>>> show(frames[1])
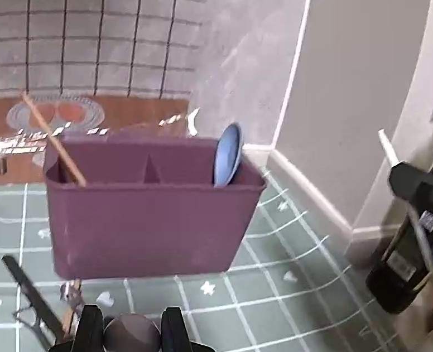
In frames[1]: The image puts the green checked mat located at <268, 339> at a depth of 28.1 centimeters.
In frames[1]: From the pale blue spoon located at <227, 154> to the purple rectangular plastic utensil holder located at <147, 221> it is 11.1 centimeters.
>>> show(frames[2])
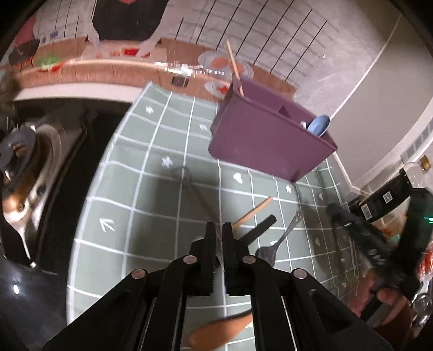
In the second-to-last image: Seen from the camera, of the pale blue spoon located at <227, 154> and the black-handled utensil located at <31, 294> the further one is the pale blue spoon.
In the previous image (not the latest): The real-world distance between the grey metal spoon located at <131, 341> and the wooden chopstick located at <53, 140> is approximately 22.5 centimeters.
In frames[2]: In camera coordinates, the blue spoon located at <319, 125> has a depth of 23.8 centimeters.
